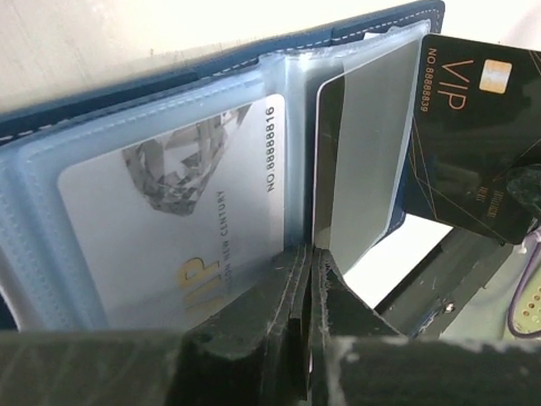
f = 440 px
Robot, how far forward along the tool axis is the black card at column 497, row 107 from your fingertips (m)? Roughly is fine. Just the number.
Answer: 0.04
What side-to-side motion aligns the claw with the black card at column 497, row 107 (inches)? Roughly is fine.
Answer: 3 right
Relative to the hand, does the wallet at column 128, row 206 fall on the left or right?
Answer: left
